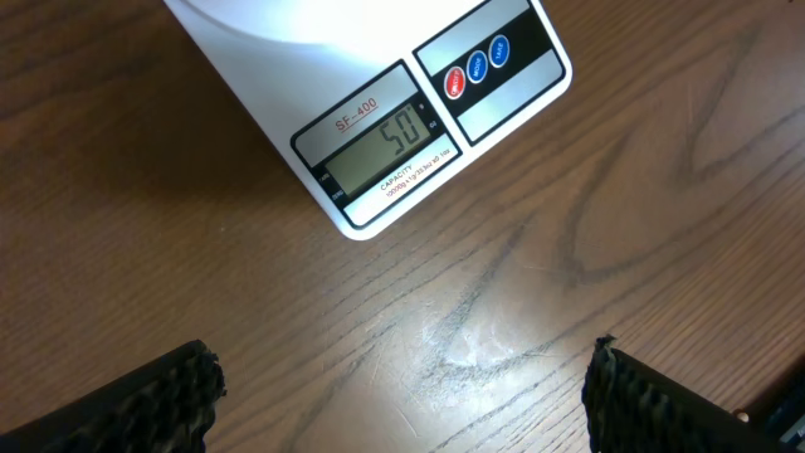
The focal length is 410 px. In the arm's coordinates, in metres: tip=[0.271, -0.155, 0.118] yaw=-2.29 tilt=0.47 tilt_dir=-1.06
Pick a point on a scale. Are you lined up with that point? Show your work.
Scale: at (384, 86)
Where the gripper would land: (363, 286)
Error right in the picture ~ 0.007 m
Error up in the picture ~ 0.099 m
Picture right, in the arm's axes = (cos(yaw), sin(yaw)) = (cos(-2.29), sin(-2.29)) = (-0.659, -0.752)
Picture up, in the arm's axes = (-sin(yaw), cos(yaw)) = (0.752, -0.659)
Move = error right * picture right + error up * picture up = 0.007 * (-0.659, -0.752) + 0.099 * (0.752, -0.659) = (0.070, -0.071) m
Goal = tip + move = (0.271, -0.155) + (0.070, -0.071) = (0.341, -0.226) m
Length of the move = sqrt(0.070**2 + (-0.071)**2) = 0.100 m
Lined up (within 0.02 m)? 0.100 >= 0.02, so no
